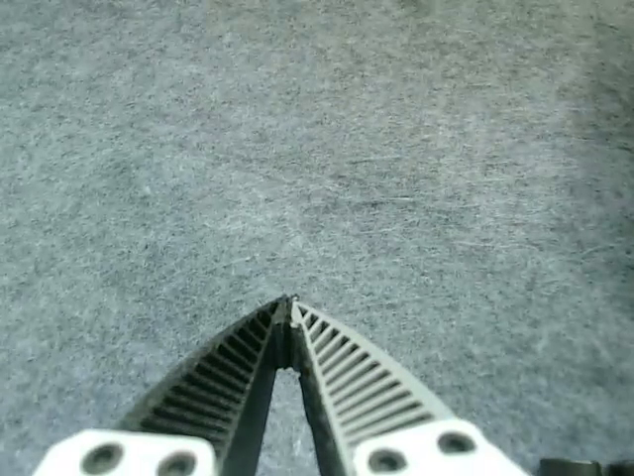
Pixel <481, 62> or pixel <600, 369>, which one's closer? Answer: That would be pixel <600, 369>.
How far from the camera would you say pixel <431, 416> is? Answer: Maybe 0.082 m.
Distance, pixel <46, 64> to pixel <481, 62>? Answer: ~0.253 m
